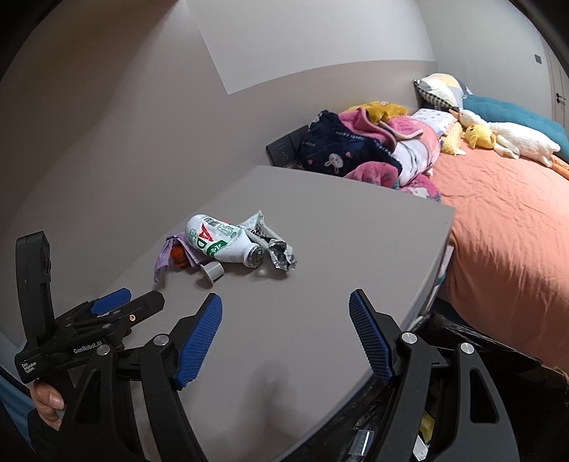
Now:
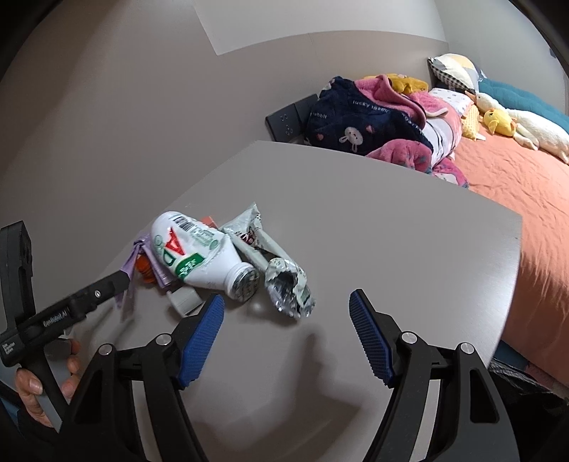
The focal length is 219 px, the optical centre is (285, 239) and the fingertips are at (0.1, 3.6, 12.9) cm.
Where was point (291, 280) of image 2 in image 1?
[283, 248]
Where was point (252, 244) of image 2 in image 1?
[259, 235]
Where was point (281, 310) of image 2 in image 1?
[277, 267]
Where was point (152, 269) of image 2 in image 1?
[185, 254]
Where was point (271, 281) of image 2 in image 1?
[271, 248]
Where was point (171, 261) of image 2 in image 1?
[203, 245]
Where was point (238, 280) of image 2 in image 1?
[251, 252]
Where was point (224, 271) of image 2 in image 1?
[241, 248]
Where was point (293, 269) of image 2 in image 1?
[284, 242]
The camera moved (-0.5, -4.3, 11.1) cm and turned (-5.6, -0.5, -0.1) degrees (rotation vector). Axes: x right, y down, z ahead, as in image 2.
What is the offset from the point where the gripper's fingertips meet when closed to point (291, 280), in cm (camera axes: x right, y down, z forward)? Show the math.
In image 1: (283, 248)
Lens distortion: small
Corrected for the turn = (283, 248) rotated by (5.6, 0.5, 0.1) degrees = (285, 227)
Disparity in y = 227 - 280 = -53 px
Pixels from centre = 227 - 239 = -12 px
Depth = (focal length · move down - pixels from centre · move ahead) / disparity = (219 · (-4.3) - (-12) · 11.1) / (-53) = (-941.7 - (-133.2)) / (-53) = -808.5 / (-53) = 15.3 cm
Right of the camera = (x - centre x) · depth / focal length = (291 - 285) · 15.3 / 219 = 0.4 cm
Down from the camera = (y - centre y) · depth / focal length = (280 - 239) · 15.3 / 219 = 2.9 cm
From the fingertips = (right, down, depth) - fingertips = (0.4, 2.9, 15.3) - (0.1, 3.6, 12.9) = (0.3, -0.7, 2.4) cm
Between the fingers? no
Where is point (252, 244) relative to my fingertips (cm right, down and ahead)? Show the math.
In image 1: (259, 235)
Lens distortion: small
Corrected for the turn = (259, 235) rotated by (5.6, 0.5, 0.1) degrees = (261, 213)
Disparity in y = 213 - 244 = -31 px
Pixels from centre = 213 - 239 = -26 px
Depth = (focal length · move down - pixels from centre · move ahead) / disparity = (219 · (-4.3) - (-26) · 11.1) / (-31) = (-941.7 - (-288.6)) / (-31) = -653.1 / (-31) = 21.1 cm
Right of the camera = (x - centre x) · depth / focal length = (252 - 285) · 21.1 / 219 = -3.2 cm
Down from the camera = (y - centre y) · depth / focal length = (244 - 239) · 21.1 / 219 = 0.5 cm
From the fingertips = (right, down, depth) - fingertips = (-3.2, 0.5, 21.1) - (0.1, 3.6, 12.9) = (-3.3, -3.1, 8.2) cm
Between the fingers? no
